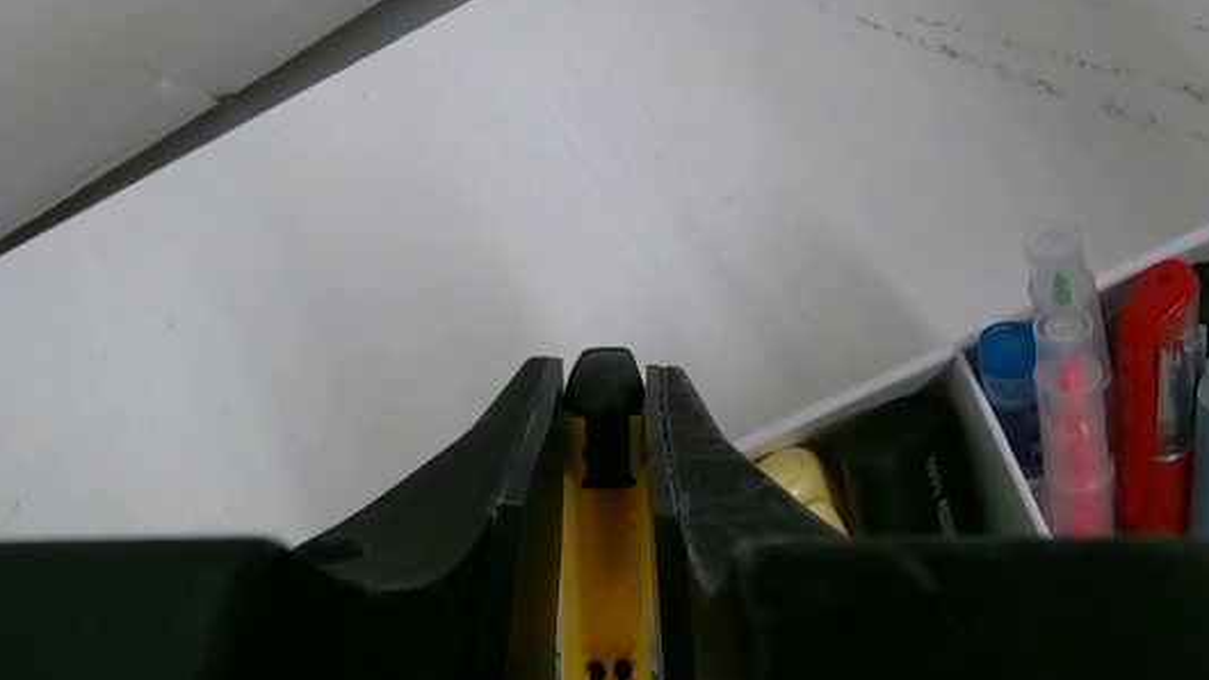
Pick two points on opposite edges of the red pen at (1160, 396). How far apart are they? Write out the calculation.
Real size ≈ 1.2 cm
Edges: (1117, 395), (1194, 398)
Apparent size = √((1194 − 1117)² + (398 − 395)²) = 77 px
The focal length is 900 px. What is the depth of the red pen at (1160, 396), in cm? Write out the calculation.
Distance = focal length × real size ÷ apparent size = 900 × 1.2 ÷ 77 = 14.0 cm
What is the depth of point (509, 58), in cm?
32.8
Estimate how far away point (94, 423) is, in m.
0.298
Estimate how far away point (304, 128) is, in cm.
33.0
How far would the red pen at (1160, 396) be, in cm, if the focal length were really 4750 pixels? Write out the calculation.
Distance = focal length × real size ÷ apparent size = 4750 × 1.2 ÷ 77 = 74.0 cm
